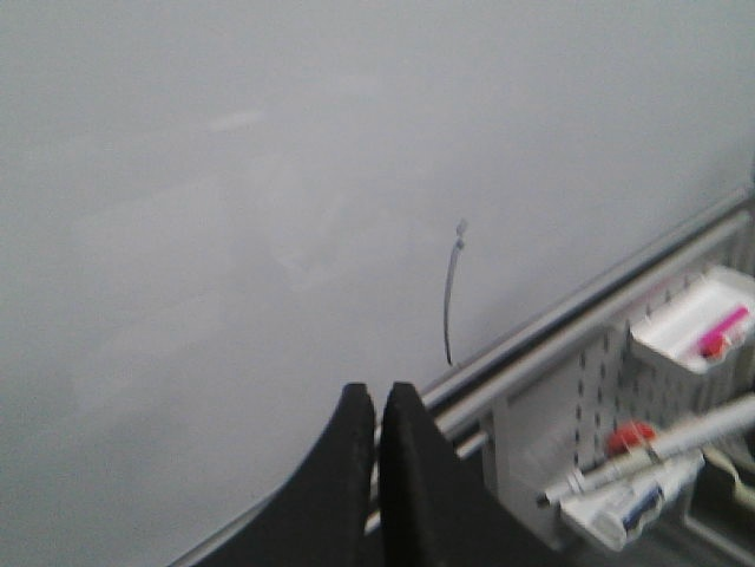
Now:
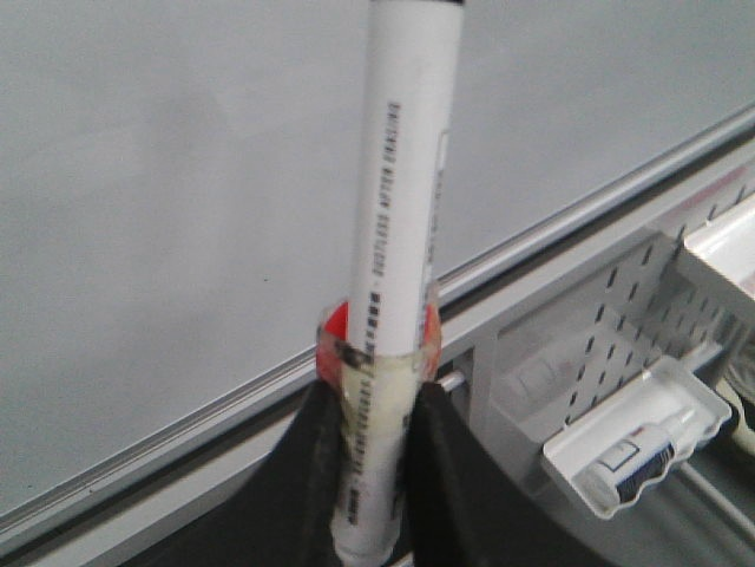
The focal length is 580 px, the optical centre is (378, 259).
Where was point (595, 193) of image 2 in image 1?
[555, 305]
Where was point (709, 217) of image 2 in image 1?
[647, 313]
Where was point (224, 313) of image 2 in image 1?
hidden
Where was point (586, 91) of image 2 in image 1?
[536, 251]
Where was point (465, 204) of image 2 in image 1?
[477, 321]
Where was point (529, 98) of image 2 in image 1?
[504, 260]
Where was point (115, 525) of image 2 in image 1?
hidden
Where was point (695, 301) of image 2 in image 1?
[658, 376]
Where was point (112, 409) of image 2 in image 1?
[302, 453]
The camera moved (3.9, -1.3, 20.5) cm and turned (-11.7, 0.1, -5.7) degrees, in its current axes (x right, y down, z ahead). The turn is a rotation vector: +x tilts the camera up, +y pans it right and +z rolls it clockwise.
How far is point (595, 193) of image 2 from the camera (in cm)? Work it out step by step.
Same point in image 1: (555, 305)
Lens distortion: small
Without the rotation = (555, 305) rotated by (11.7, -0.1, 5.7) degrees = (555, 204)
Disparity in x = 555 - 595 = -40 px
Pixels from centre = 555 - 378 = 177 px
Depth = (focal length · move right - pixels from centre · move ahead) / disparity = (580 · 3.9 - 177 · 20.5) / (-40) = (2262 - 3628.5) / (-40) = -1366.5 / (-40) = 34.2 cm
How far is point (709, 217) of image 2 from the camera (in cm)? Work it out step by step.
Same point in image 1: (647, 313)
Lens distortion: small
Without the rotation = (647, 313) rotated by (11.7, -0.1, 5.7) degrees = (644, 221)
Disparity in x = 644 - 709 = -65 px
Pixels from centre = 644 - 378 = 266 px
Depth = (focal length · move right - pixels from centre · move ahead) / disparity = (580 · 3.9 - 266 · 20.5) / (-65) = (2262 - 5453) / (-65) = -3191 / (-65) = 49.1 cm
